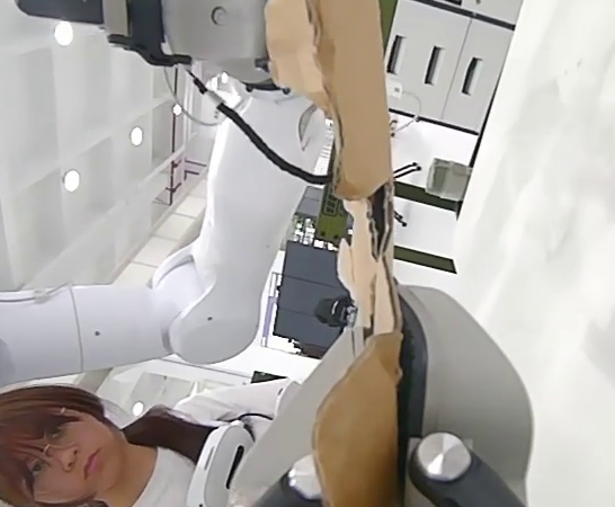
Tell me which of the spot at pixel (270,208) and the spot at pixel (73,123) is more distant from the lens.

the spot at pixel (73,123)

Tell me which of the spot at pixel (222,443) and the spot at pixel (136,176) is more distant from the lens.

the spot at pixel (136,176)

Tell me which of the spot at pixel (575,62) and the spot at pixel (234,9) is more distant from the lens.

the spot at pixel (575,62)

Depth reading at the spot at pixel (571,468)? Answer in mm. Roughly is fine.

266mm

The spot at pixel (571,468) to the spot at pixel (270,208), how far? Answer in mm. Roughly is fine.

335mm

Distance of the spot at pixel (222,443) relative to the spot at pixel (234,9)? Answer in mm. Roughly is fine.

704mm

